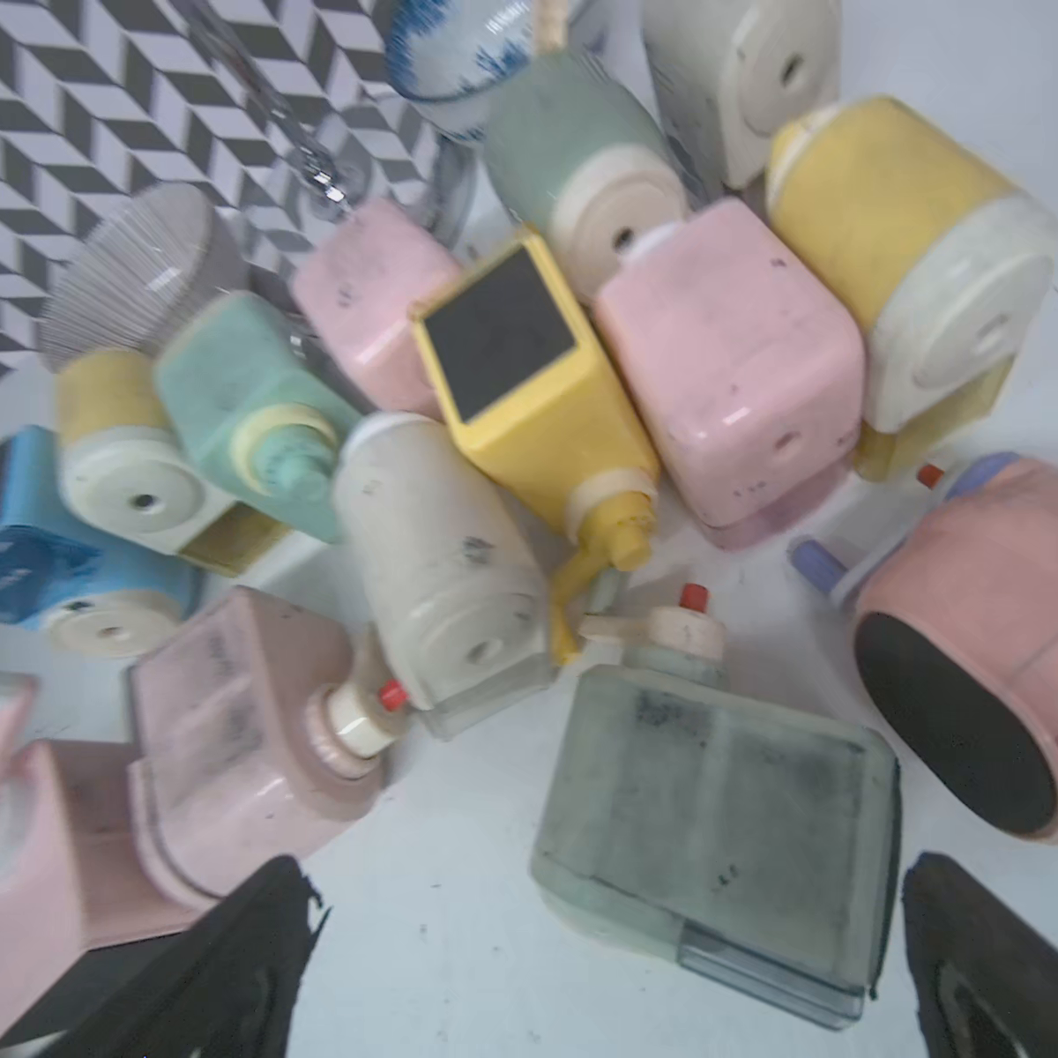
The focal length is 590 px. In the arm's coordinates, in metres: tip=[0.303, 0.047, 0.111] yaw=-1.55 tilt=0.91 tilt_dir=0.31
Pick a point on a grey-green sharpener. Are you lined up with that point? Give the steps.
Grey-green sharpener: at (711, 825)
Spot straight below the gripper: (643, 854)
Error right in the image ≈ 0.017 m
Error up in the image ≈ 0.007 m
Image right, in the arm's axes = (cos(yaw), sin(yaw)) = (cos(-1.55), sin(-1.55)) = (0.021, -1.000)
Image up, in the arm's axes = (-sin(yaw), cos(yaw)) = (1.000, 0.021)
Move = error right * image right + error up * image up = 0.017 * (0.021, -1.000) + 0.007 * (1.000, 0.021) = (0.007, -0.017) m
Goal = tip + move = (0.303, 0.047) + (0.007, -0.017) = (0.310, 0.030) m
Distance to move = sqrt(0.007^2 + (-0.017)^2) = 0.018 m
Lined up (within 0.02 m)? 0.018 < 0.02, so yes
